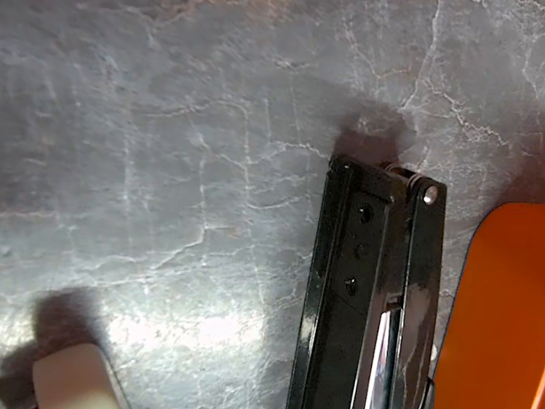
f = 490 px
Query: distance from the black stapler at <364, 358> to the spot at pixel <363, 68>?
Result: Roughly 3.7 inches.
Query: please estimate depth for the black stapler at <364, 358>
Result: Roughly 6.6 inches.
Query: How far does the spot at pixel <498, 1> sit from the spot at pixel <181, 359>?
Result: Roughly 6.6 inches.
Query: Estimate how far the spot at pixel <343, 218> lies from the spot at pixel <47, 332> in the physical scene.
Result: Roughly 3.7 inches.
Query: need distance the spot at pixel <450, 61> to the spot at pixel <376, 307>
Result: Roughly 3.5 inches.
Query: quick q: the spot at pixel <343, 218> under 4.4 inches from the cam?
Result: No.
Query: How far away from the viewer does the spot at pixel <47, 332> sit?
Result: Roughly 5.9 inches.
